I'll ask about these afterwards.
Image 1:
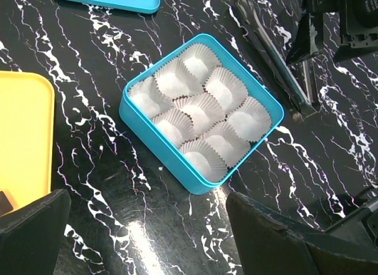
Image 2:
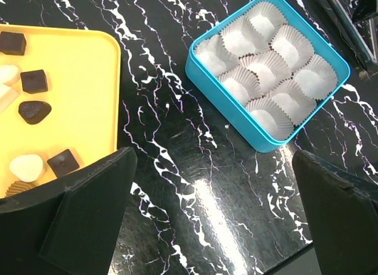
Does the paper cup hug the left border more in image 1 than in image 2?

yes

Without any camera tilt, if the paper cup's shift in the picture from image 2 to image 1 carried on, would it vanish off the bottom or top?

bottom

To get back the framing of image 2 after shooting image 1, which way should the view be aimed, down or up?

down

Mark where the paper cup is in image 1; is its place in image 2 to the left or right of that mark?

right

